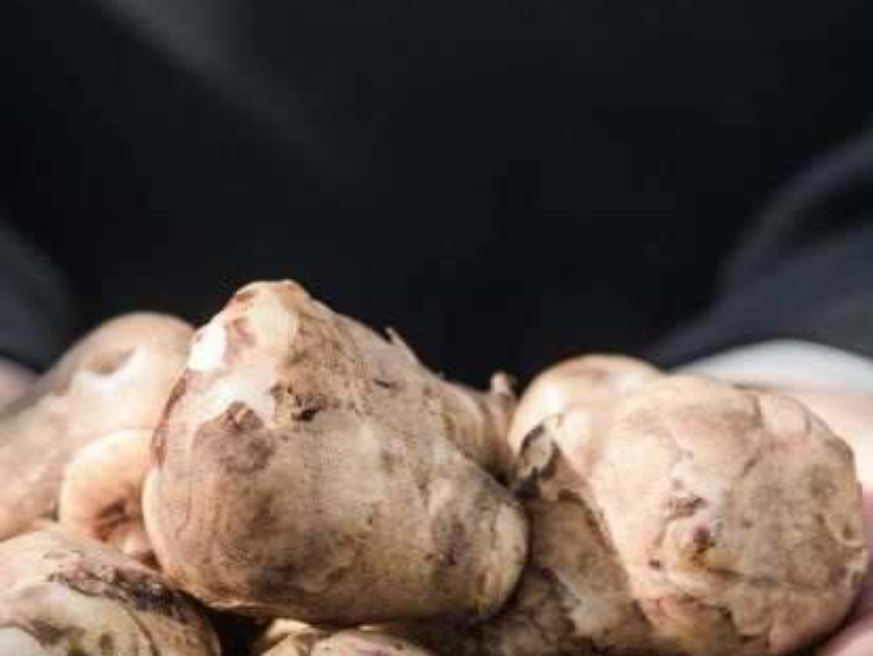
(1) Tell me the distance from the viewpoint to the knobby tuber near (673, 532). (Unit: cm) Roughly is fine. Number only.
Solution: 55
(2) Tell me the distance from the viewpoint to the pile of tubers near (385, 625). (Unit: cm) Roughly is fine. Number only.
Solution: 57
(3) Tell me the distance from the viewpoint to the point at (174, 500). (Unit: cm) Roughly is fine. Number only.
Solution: 54
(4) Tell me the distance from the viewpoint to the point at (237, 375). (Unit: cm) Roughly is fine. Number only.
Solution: 54
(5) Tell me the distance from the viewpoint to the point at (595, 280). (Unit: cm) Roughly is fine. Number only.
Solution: 69
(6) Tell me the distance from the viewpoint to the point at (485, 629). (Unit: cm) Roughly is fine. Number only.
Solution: 58
